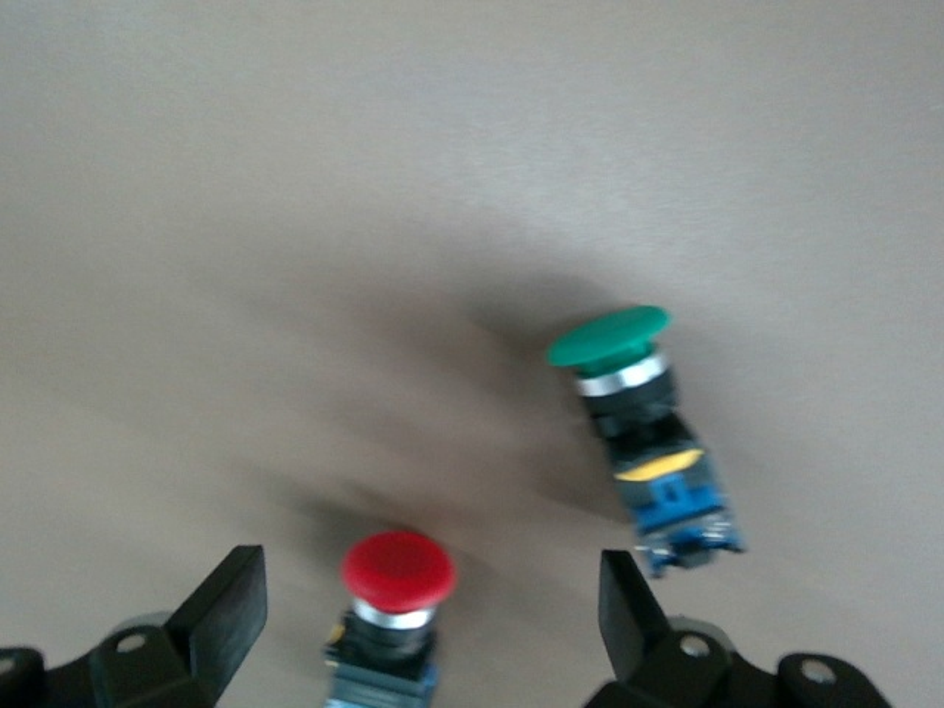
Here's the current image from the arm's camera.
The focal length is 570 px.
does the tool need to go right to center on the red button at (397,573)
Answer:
no
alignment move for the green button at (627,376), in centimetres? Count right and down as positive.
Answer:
5.6, -5.3
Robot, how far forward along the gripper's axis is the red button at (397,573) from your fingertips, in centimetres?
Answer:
3.1
